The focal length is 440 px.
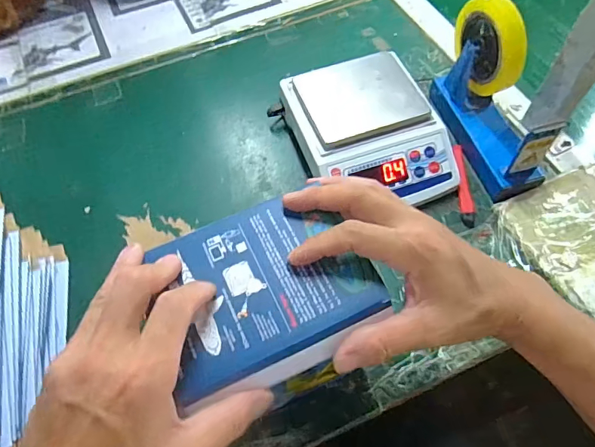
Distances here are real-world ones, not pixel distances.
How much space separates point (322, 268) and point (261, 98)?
1.384 ft

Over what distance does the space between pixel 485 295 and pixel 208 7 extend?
71.3cm

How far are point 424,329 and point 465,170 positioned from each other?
366 millimetres

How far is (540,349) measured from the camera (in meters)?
0.296

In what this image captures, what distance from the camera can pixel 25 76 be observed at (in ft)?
2.309

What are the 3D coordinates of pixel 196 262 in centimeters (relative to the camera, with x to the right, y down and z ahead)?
(-7.1, 2.7, 30.7)

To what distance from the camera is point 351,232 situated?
0.281 metres

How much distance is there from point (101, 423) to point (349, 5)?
0.740 meters

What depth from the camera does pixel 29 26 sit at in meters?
0.766

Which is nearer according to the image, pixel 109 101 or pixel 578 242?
pixel 578 242

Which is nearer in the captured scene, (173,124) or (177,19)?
(173,124)

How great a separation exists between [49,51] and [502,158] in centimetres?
72.8

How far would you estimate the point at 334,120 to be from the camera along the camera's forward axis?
54.5 cm

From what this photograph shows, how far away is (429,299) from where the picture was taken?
0.922 ft

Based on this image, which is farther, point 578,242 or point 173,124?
point 173,124

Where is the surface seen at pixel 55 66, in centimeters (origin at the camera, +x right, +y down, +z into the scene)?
(-39.5, -25.7, 71.6)

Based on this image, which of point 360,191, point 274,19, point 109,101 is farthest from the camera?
point 274,19

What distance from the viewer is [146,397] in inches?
8.72

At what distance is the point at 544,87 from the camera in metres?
0.562

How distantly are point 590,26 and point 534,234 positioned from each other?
23.5 centimetres

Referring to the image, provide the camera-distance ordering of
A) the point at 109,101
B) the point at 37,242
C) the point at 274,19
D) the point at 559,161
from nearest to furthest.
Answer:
1. the point at 37,242
2. the point at 559,161
3. the point at 109,101
4. the point at 274,19

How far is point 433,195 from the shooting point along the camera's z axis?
547 millimetres

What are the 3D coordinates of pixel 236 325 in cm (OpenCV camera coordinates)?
(-3.9, 6.6, 28.3)
